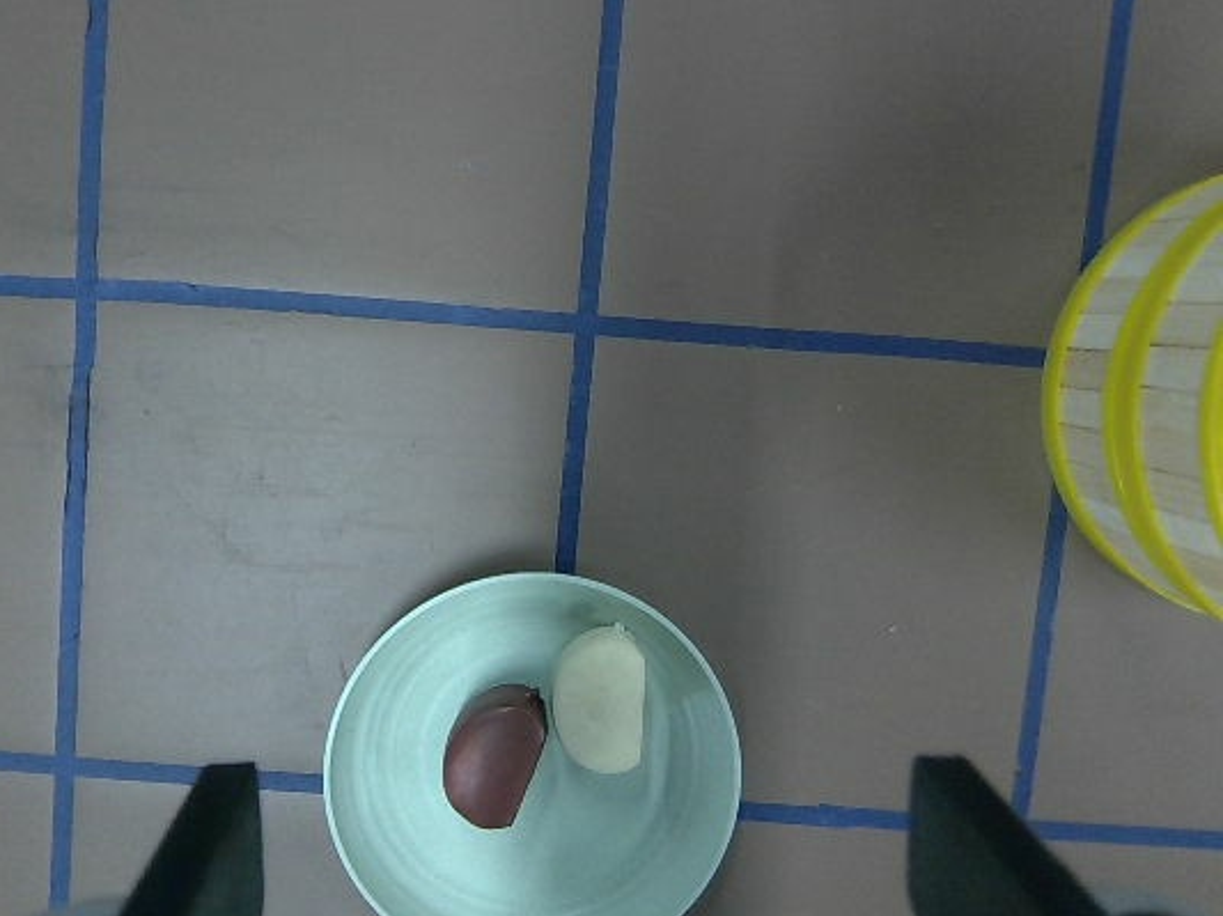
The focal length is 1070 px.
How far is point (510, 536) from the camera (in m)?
0.532
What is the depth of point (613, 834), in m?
0.542
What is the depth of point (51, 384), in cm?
51.9
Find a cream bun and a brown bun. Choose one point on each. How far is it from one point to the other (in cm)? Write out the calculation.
Cream bun: pixel (604, 699), depth ~ 50.6 cm
Brown bun: pixel (496, 758), depth ~ 49.1 cm
Difference across the image ~ 5.6 cm
Depth difference = 50.6 - 49.1 = 1.5 cm
Straight-line distance = sqrt(difference across the image**2 + depth difference**2) = sqrt(5.6**2 + 1.5**2) = 5.8 cm
